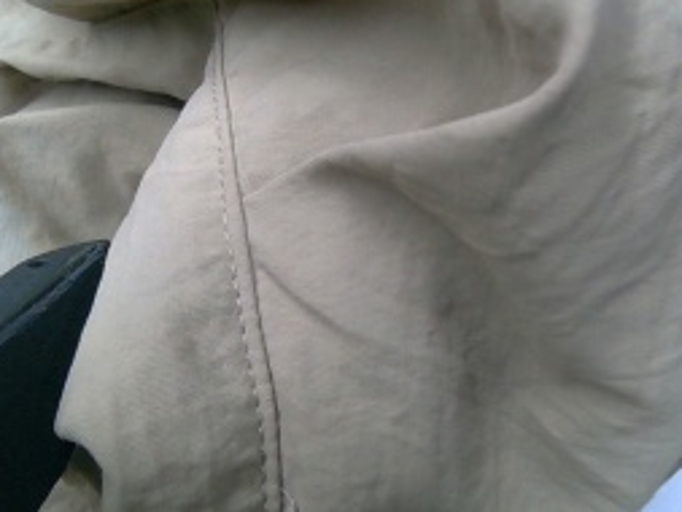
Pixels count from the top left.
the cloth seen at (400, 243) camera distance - 7.2 cm
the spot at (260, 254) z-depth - 7.3 cm
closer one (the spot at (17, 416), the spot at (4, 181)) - the spot at (17, 416)
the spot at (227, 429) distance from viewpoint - 6.9 cm
